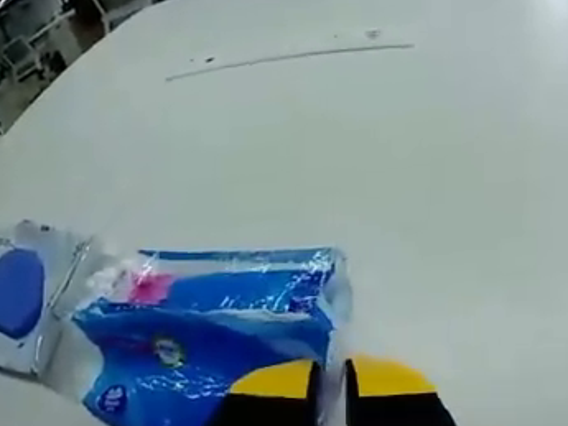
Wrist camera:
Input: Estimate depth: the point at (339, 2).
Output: approximately 0.504 metres
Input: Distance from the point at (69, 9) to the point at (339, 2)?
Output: approximately 3.924 metres
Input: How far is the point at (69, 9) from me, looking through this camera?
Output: approximately 2.833 metres
